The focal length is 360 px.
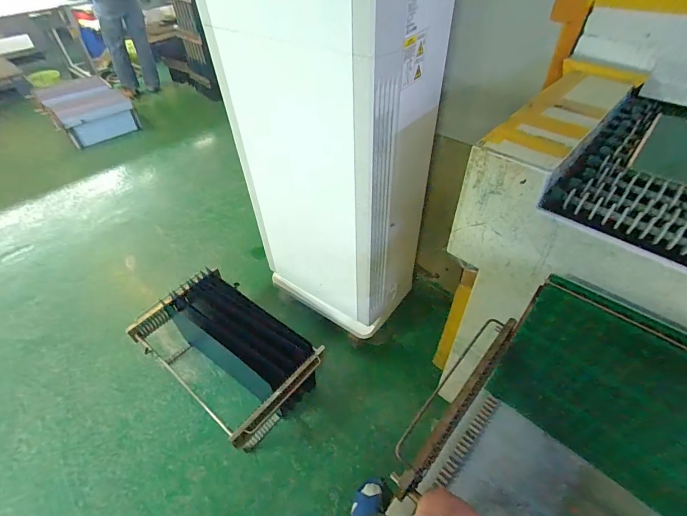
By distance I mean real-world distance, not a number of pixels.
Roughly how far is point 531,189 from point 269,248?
49.34 inches

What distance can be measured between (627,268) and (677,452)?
355 millimetres

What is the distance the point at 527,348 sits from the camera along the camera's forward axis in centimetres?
79.4

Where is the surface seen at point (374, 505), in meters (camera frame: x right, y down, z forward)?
(0.100, 0.811, 1.146)

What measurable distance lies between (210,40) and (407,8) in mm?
617

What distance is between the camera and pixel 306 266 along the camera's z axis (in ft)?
5.217

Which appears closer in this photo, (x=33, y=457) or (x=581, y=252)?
(x=581, y=252)

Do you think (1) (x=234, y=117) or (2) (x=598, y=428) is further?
(1) (x=234, y=117)

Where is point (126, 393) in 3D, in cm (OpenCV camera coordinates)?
(-92.2, 57.8, 151.6)

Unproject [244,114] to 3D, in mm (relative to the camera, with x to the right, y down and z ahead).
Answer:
(-328, -473, 1209)

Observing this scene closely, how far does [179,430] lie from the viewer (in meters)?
1.405

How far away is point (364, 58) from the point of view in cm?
80.3

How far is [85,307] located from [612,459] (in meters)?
2.260

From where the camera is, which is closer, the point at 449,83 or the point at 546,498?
the point at 546,498

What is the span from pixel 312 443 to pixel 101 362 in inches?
41.47

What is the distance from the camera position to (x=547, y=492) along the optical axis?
0.768 metres

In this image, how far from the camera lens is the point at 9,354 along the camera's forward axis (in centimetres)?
170.8

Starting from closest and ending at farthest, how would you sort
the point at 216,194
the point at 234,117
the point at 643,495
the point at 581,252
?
1. the point at 581,252
2. the point at 643,495
3. the point at 234,117
4. the point at 216,194

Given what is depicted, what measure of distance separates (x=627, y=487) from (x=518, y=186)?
727mm

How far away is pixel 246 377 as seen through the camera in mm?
1570

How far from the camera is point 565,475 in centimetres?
79.3

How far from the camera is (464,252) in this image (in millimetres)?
819

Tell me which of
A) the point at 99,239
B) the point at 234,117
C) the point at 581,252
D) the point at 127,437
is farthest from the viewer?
the point at 99,239
